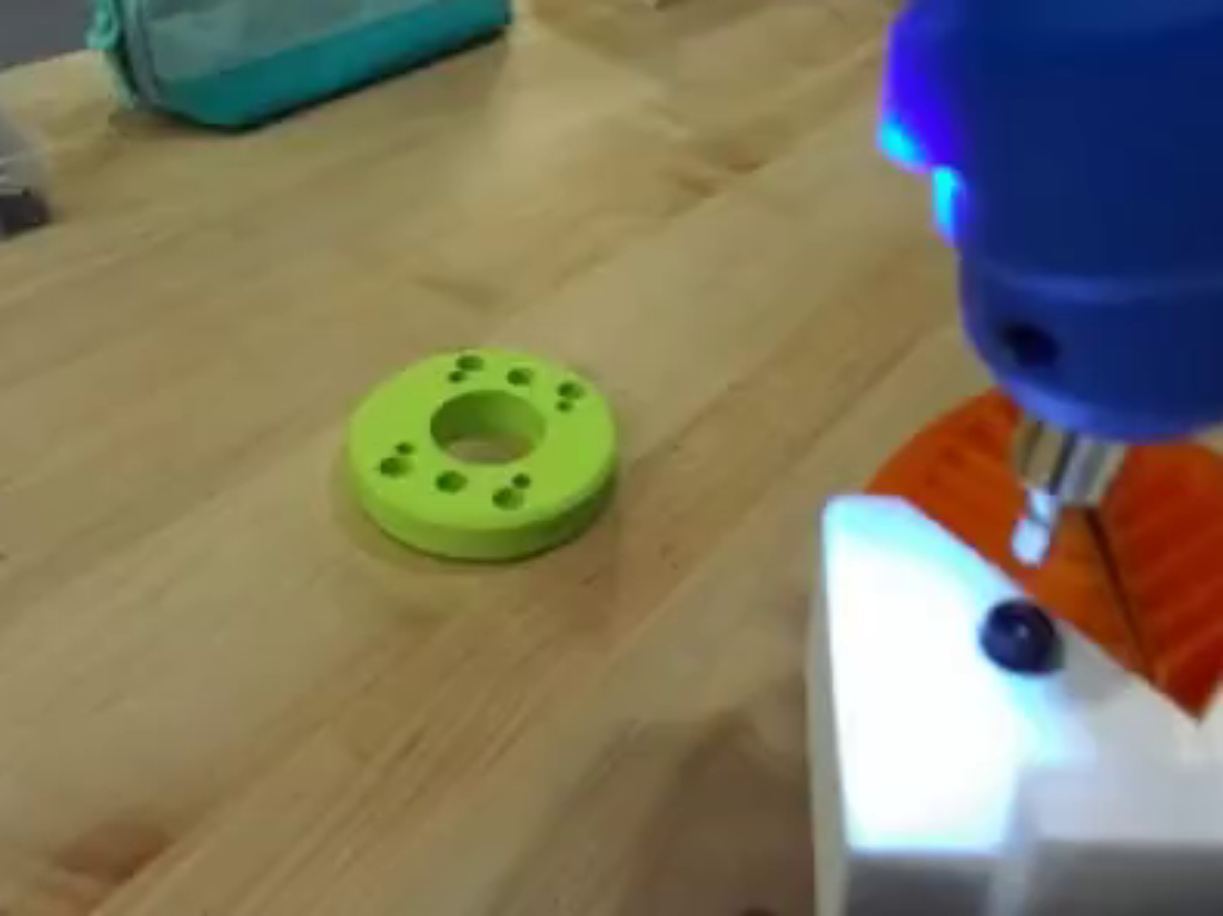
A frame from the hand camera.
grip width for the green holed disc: 8.5 cm
